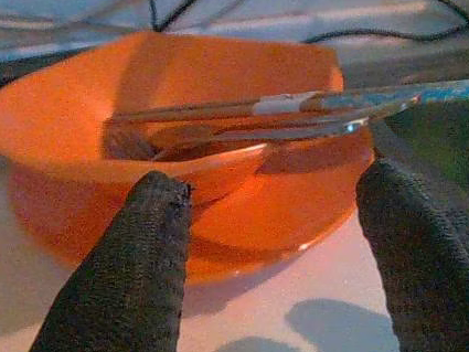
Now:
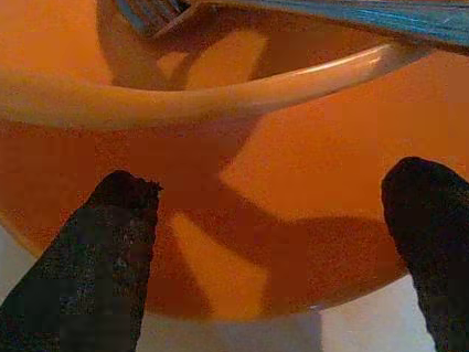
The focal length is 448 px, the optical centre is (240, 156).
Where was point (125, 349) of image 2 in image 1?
on the gripper
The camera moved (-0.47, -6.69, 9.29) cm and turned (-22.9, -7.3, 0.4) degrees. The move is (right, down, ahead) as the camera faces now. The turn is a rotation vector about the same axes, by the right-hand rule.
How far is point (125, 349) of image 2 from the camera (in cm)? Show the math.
Same point in image 1: it moves with the camera, so can't triangulate
Depth by eye ≈ 7.4 cm
